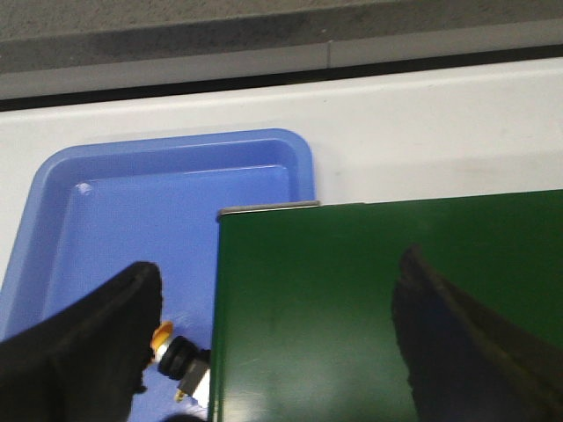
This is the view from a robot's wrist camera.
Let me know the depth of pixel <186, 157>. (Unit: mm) Somewhere near 411 mm.
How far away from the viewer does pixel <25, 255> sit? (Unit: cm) Depth: 36.8 cm.
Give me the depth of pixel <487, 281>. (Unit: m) It's about 0.283 m away.
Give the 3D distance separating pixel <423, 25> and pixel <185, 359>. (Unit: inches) approx 13.9 in
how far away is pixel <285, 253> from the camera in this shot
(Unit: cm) It's about 30.7 cm away.
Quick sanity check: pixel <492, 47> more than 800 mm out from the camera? nope
